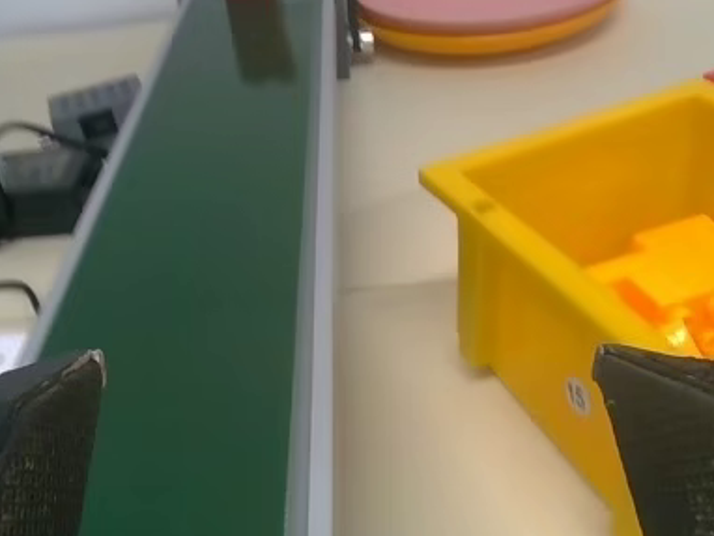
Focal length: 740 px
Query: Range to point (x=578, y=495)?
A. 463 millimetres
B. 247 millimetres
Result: B. 247 millimetres
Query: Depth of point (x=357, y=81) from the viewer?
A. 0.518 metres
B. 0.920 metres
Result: A. 0.518 metres
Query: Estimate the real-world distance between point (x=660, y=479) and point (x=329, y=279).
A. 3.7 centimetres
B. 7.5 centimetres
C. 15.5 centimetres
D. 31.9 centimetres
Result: C. 15.5 centimetres
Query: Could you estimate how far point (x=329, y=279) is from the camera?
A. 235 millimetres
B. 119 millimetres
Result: A. 235 millimetres
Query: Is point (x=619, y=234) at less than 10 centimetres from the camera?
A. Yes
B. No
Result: B. No
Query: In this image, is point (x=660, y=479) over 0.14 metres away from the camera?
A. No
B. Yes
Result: A. No
